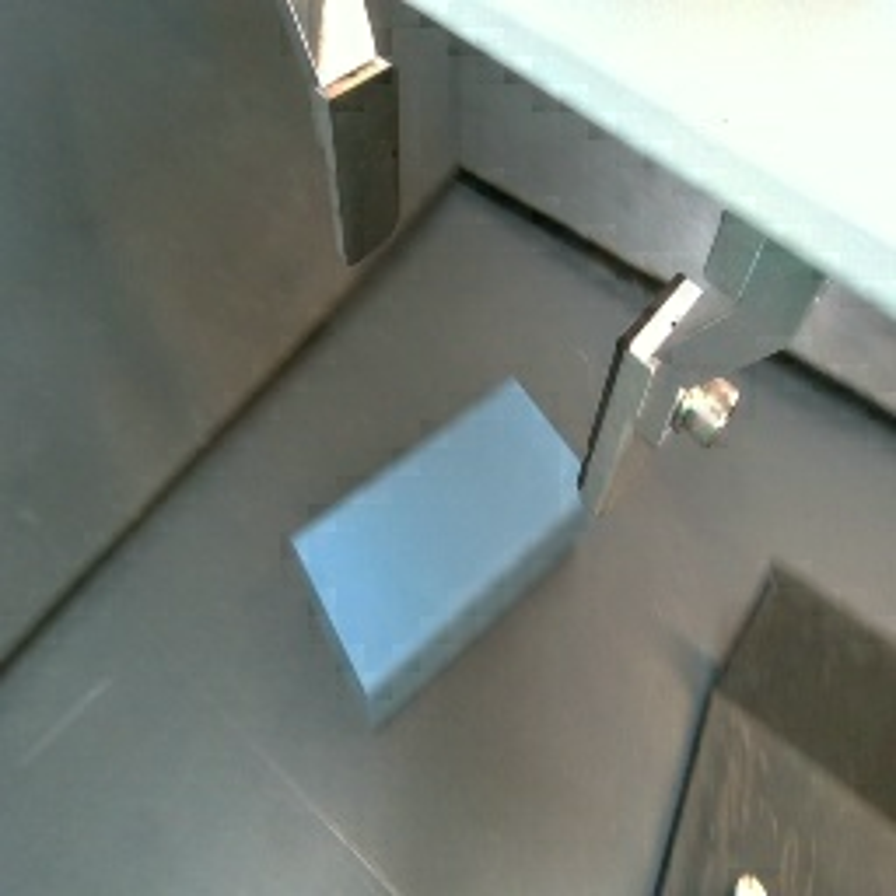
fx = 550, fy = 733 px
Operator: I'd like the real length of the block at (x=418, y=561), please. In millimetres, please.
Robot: ~100 millimetres.
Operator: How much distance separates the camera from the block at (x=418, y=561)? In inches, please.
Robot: ~7.2 inches.
